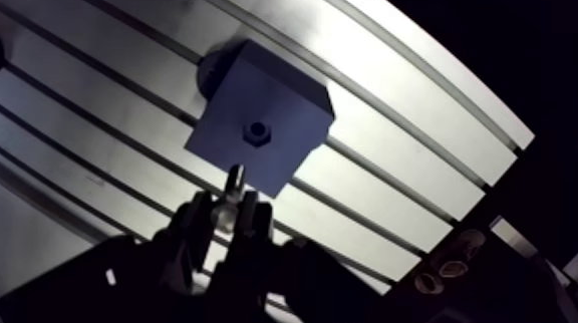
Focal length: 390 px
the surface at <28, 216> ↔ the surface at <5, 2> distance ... 23 centimetres
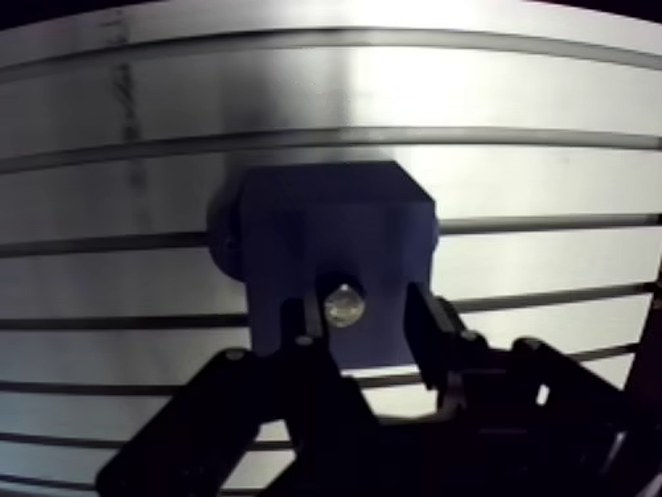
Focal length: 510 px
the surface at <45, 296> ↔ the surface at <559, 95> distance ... 31 centimetres
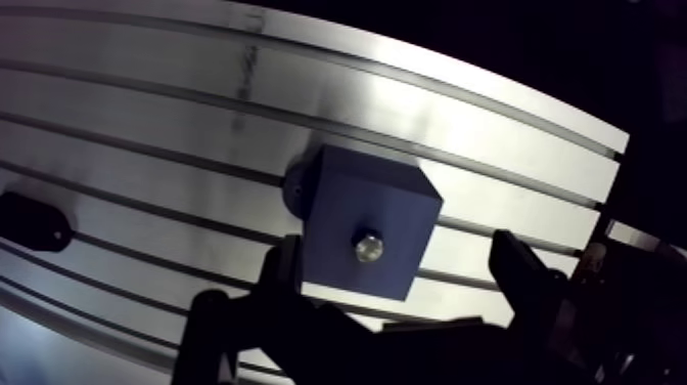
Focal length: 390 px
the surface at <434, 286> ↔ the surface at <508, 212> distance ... 9 centimetres
